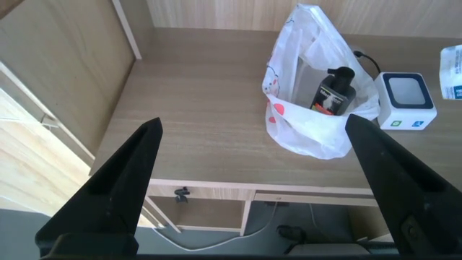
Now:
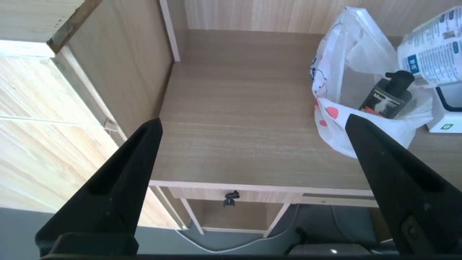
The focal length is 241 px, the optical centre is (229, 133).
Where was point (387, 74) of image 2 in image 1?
[329, 71]
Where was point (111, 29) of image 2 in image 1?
[44, 26]
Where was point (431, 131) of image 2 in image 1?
[381, 127]
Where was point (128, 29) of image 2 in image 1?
[70, 26]
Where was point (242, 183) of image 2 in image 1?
[188, 179]
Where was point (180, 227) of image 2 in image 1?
[156, 226]
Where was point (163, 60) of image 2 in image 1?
[122, 58]
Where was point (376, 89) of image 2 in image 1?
[322, 85]
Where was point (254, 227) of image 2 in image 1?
[229, 225]
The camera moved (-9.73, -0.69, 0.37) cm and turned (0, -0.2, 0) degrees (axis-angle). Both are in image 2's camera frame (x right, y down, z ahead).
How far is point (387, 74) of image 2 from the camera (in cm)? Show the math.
In image 1: (329, 71)
Lens distortion: small
Without the rotation = (329, 71) rotated by (0, 0.2, 0) degrees = (330, 71)
Shift in x = 330 - 387 = -57 px
Pixels from centre = 330 - 229 = 101 px
Depth = (focal length · move right - pixels from centre · move ahead) / shift = (241 · (-9.73) - 101 · 0.37) / (-57) = (-2344.93 - 37.37) / (-57) = -2382.3 / (-57) = 41.8 cm
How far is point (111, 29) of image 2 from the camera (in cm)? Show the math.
In image 1: (44, 26)
Lens distortion: small
Without the rotation = (44, 26) rotated by (0, 0.2, 0) degrees = (45, 26)
Shift in x = 45 - 111 = -66 px
Pixels from centre = 45 - 229 = -184 px
Depth = (focal length · move right - pixels from centre · move ahead) / shift = (241 · (-9.73) - (-184) · 0.37) / (-66) = (-2344.93 - (-68.08)) / (-66) = -2276.85 / (-66) = 34.5 cm
